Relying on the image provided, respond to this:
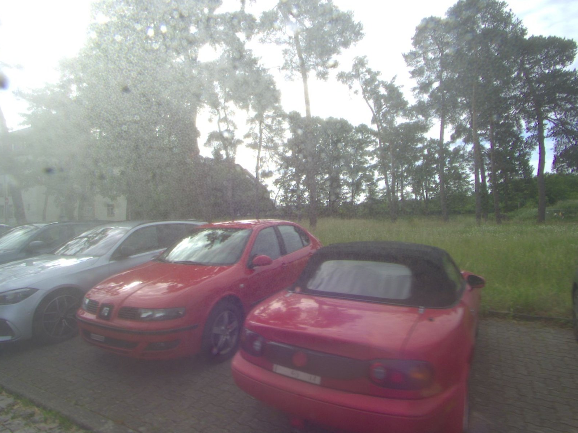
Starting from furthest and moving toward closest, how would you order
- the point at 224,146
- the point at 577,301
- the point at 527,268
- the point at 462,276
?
1. the point at 224,146
2. the point at 527,268
3. the point at 577,301
4. the point at 462,276

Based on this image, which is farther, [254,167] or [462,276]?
[254,167]

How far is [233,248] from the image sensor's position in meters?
5.67

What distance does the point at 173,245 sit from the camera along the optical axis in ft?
16.5

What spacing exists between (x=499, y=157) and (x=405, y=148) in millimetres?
11859

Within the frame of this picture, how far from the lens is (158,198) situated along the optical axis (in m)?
28.9

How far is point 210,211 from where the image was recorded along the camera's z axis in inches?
657

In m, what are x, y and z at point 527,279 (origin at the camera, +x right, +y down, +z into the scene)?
(4.15, 1.07, 6.45)

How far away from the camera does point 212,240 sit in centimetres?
573

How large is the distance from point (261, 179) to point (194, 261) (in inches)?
1966

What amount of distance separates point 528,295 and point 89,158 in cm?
1176

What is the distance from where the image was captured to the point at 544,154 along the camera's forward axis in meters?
38.2

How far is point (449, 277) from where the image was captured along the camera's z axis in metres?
2.91

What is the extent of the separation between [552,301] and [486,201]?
144ft

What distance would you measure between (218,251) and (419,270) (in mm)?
3629

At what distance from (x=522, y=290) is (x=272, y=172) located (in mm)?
54541

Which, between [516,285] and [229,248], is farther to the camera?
[516,285]

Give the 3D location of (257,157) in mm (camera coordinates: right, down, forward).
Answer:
(-5464, -9570, 59643)

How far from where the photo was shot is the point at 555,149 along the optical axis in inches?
1550

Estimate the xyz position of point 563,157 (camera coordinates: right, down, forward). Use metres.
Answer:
(28.44, -5.88, 38.87)

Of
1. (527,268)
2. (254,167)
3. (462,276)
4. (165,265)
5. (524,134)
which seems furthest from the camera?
(254,167)

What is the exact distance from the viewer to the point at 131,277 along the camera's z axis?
394 cm

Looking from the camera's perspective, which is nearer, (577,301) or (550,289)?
(577,301)
